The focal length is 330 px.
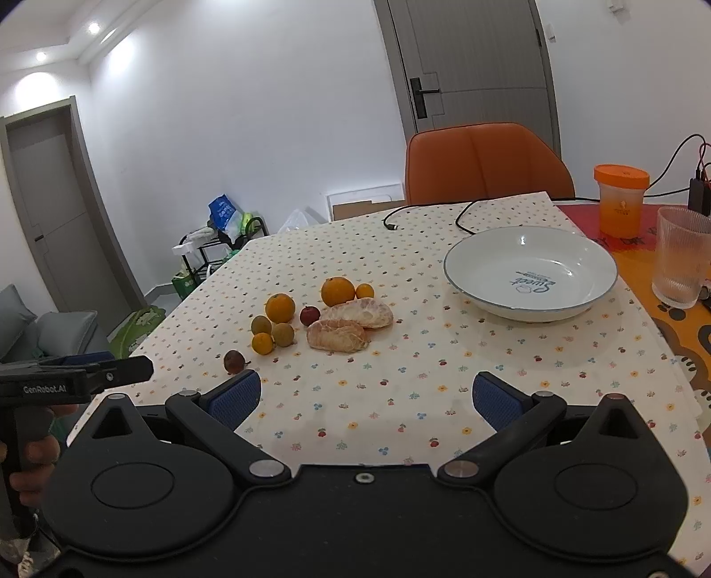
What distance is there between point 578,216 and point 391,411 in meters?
0.53

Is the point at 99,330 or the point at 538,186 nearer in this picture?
the point at 538,186

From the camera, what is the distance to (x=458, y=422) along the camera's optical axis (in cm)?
23.9

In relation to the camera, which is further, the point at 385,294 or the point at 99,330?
the point at 99,330

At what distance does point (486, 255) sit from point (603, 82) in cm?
121.4

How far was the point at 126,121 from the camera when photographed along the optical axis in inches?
72.80

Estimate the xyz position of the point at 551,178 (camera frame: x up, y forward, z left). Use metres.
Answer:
(0.315, 0.755, -0.500)

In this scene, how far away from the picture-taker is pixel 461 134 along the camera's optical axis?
0.80m

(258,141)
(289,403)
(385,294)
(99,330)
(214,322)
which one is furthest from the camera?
(258,141)

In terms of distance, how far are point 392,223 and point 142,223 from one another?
8.528 ft

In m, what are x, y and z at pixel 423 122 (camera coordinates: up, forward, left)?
(0.954, 1.651, -0.320)

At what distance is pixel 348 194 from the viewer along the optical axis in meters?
1.94

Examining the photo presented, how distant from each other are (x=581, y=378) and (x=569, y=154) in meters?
1.73

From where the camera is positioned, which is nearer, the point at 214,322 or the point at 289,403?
the point at 289,403

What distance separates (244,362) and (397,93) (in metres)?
1.74

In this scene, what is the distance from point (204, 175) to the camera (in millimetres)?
2033

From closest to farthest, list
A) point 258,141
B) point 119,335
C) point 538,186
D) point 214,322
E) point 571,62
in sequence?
point 214,322
point 538,186
point 571,62
point 258,141
point 119,335

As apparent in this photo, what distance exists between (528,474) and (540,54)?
6.772 ft

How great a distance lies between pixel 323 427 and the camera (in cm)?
26.1

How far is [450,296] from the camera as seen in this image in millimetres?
391

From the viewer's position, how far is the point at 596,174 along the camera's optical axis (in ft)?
1.39

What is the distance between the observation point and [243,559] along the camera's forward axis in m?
0.03

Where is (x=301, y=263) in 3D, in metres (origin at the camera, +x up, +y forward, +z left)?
(0.056, 0.582, 0.114)
